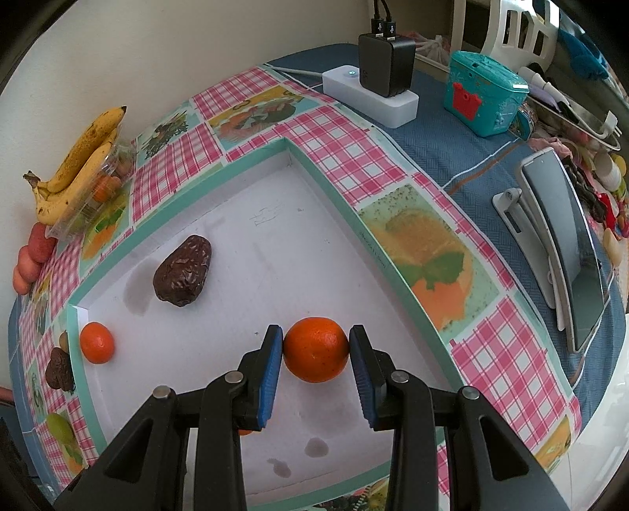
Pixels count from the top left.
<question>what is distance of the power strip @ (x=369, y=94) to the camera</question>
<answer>19.4 centimetres.</answer>
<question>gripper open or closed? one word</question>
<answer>Open</answer>
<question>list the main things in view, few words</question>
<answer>Bananas, round orange fruit, wrinkled brown fruit, tray, charger, phone, teal box, gripper</answer>
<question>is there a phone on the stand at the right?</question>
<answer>Yes, a phone is propped on the white stand.</answer>
